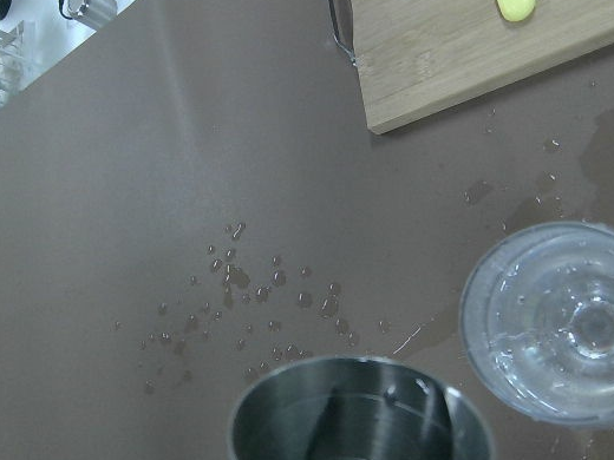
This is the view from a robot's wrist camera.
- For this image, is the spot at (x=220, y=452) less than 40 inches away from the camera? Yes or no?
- Yes.
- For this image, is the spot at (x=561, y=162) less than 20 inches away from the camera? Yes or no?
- Yes.
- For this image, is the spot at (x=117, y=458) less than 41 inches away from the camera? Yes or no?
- Yes.
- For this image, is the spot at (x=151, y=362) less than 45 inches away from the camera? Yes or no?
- Yes.
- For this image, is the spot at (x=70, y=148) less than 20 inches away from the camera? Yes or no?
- No.
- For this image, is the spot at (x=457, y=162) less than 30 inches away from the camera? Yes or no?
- Yes.
